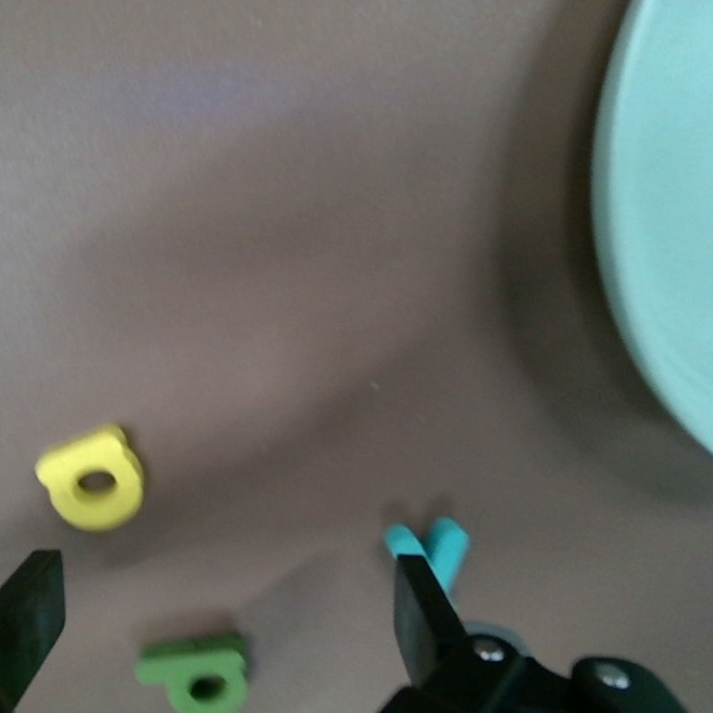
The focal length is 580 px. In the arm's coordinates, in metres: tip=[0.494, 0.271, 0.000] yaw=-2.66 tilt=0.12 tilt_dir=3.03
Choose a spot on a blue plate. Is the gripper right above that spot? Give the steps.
Blue plate: at (670, 134)
Spot straight below the gripper: (233, 550)
Offset right in the picture ≈ 0.122 m
Offset up in the picture ≈ 0.119 m
Picture right, in the arm's axes = (cos(yaw), sin(yaw)) = (cos(-2.66), sin(-2.66)) = (-0.886, -0.463)
Picture up, in the arm's axes = (-sin(yaw), cos(yaw)) = (0.463, -0.886)
Move = offset right · picture right + offset up · picture up = 0.122 · (-0.886, -0.463) + 0.119 · (0.463, -0.886) = (-0.053, -0.162) m
Target = tip + move = (0.494, 0.271) + (-0.053, -0.162) = (0.441, 0.109) m
Distance to move = √((-0.053)² + (-0.162)²) = 0.170 m
Lined up (within 0.02 m)? 0.170 ≥ 0.02, so no
